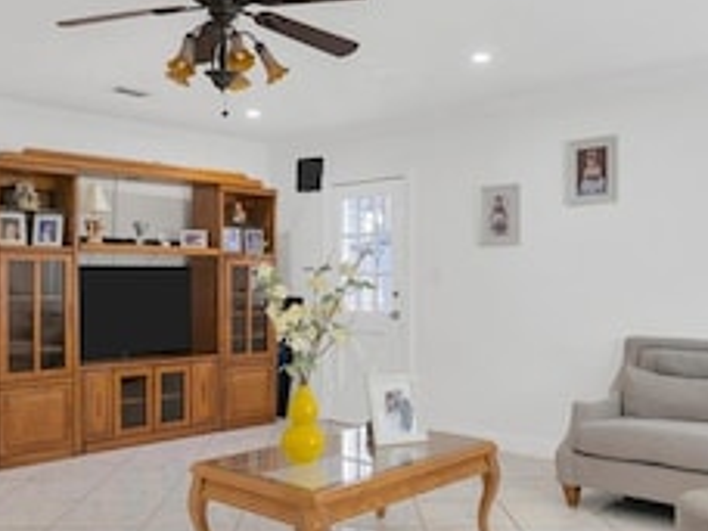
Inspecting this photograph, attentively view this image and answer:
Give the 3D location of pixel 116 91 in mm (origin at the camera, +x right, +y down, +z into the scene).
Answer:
(-1599, -1154, 5171)

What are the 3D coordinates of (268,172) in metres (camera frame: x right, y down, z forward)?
(-0.81, -0.85, 7.21)

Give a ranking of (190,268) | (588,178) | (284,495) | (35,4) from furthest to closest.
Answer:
(190,268), (588,178), (35,4), (284,495)

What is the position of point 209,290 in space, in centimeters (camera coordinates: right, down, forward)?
(-119, 21, 629)

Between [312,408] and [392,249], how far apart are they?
3.16 meters

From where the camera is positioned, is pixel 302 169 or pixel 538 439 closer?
pixel 538 439

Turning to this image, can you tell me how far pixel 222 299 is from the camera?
20.6 feet

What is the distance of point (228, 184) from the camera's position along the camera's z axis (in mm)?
6323

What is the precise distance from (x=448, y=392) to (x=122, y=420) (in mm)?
2414

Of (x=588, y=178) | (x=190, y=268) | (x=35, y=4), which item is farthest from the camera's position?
(x=190, y=268)

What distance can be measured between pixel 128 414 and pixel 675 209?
13.0ft

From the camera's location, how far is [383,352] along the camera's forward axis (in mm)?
6228

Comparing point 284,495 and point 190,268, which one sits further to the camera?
point 190,268

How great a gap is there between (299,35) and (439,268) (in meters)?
3.18

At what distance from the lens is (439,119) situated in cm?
587

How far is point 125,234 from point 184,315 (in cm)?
79

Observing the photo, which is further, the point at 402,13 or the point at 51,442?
the point at 51,442

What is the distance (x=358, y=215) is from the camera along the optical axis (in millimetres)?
6518

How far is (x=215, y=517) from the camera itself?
3.97m

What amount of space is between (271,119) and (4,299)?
2406mm

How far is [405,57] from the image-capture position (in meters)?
4.42

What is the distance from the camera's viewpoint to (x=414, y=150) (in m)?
6.10

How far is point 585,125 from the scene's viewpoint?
515cm
